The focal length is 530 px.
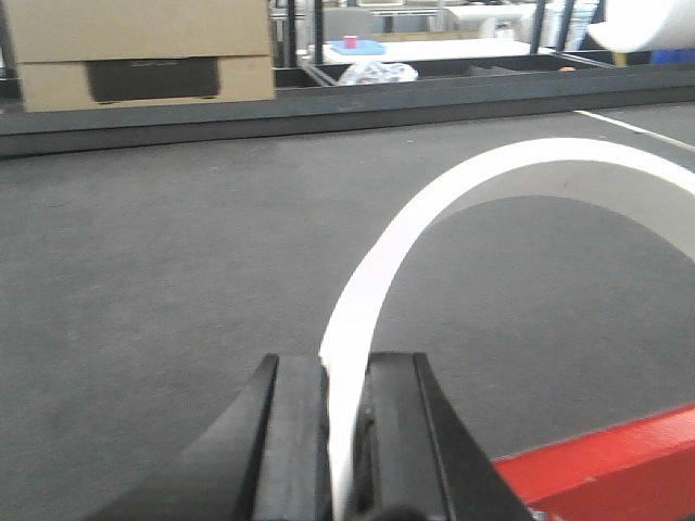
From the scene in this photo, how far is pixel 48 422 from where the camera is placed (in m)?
0.42

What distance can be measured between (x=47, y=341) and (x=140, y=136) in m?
0.59

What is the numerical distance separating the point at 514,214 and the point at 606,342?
0.950 feet

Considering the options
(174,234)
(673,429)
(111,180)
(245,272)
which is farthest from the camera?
(111,180)

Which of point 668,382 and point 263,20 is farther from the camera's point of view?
point 263,20

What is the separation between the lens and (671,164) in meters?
0.16

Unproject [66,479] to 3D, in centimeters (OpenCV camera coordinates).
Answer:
(-18.4, 16.9, 37.0)

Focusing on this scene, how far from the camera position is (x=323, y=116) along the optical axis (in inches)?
43.27

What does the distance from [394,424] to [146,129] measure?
3.370 ft

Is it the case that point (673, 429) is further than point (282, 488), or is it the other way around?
point (673, 429)

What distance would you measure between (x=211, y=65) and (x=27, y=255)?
52.0cm

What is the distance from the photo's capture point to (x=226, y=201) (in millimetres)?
810

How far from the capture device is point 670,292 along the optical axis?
0.58 meters

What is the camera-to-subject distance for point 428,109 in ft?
3.78

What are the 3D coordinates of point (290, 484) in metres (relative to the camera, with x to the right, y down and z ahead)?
(-0.007, 0.036, 0.078)

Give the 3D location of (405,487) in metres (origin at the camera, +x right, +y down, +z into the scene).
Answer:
(0.009, 0.034, 0.072)

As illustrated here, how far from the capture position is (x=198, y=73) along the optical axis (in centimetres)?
102.3

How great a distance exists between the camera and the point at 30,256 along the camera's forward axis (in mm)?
658

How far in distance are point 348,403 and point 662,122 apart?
52.45 inches

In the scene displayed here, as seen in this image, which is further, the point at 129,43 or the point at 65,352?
the point at 129,43

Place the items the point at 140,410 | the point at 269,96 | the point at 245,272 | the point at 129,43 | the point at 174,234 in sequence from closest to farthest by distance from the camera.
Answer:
the point at 140,410 < the point at 245,272 < the point at 174,234 < the point at 129,43 < the point at 269,96

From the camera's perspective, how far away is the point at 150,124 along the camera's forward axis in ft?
3.32

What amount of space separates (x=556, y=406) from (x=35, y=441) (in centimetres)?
40.1
